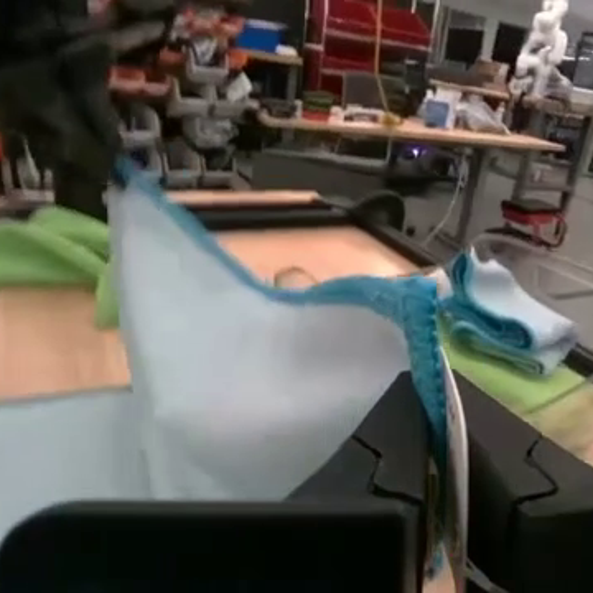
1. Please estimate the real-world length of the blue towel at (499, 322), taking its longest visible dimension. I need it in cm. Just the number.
10.2
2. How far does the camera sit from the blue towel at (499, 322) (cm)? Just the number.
38.1
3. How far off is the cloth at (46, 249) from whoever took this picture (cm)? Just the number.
48.8
